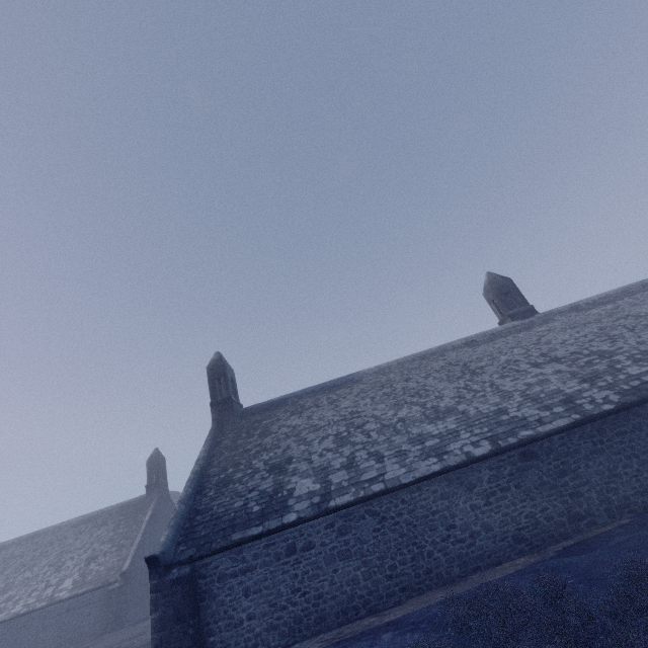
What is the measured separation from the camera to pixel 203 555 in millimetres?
10219

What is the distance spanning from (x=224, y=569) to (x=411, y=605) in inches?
223

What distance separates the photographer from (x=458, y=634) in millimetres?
6133

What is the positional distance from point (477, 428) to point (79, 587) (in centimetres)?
3070

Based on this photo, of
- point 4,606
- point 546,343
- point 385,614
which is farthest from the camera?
point 4,606

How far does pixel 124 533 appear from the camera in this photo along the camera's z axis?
27.9 metres

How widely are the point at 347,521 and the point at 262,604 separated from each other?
11.0 feet

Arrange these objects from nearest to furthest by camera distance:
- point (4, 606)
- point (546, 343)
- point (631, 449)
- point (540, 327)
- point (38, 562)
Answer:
point (631, 449) → point (546, 343) → point (540, 327) → point (4, 606) → point (38, 562)

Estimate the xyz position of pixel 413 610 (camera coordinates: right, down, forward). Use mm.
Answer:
(2372, 7573, 8578)

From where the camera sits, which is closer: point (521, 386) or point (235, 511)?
point (235, 511)

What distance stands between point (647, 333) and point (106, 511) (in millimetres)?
43423

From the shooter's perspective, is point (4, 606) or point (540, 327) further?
point (4, 606)

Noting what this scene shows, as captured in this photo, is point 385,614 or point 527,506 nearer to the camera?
point 385,614

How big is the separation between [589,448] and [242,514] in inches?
472

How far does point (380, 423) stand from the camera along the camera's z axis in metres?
14.0

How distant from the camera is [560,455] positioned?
35.5 feet

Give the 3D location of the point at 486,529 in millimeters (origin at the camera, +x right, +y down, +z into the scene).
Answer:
(5039, 6358, 10047)

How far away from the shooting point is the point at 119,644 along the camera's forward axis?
17.3 m

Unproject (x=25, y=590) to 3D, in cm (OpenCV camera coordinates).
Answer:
(-2298, 2056, 2497)

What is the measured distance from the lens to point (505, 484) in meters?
10.6

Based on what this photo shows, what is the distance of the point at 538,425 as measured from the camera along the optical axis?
1139 cm

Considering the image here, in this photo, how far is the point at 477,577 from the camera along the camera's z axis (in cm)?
927

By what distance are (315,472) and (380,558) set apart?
3487mm
